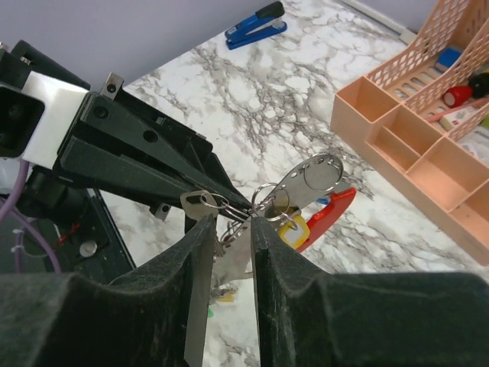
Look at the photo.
- Suppose a robot labels objects in order along a horizontal pass, and the red clip at x=325, y=218 gets a later label than the silver key at x=195, y=209. Did it start at the right or left? Return JSON.
- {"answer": "left"}
- To push the silver key at x=195, y=209 away from the red clip at x=325, y=218, should I put my hand on the left or right side of the silver key at x=195, y=209, as seen from the camera? Return JSON.
- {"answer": "right"}
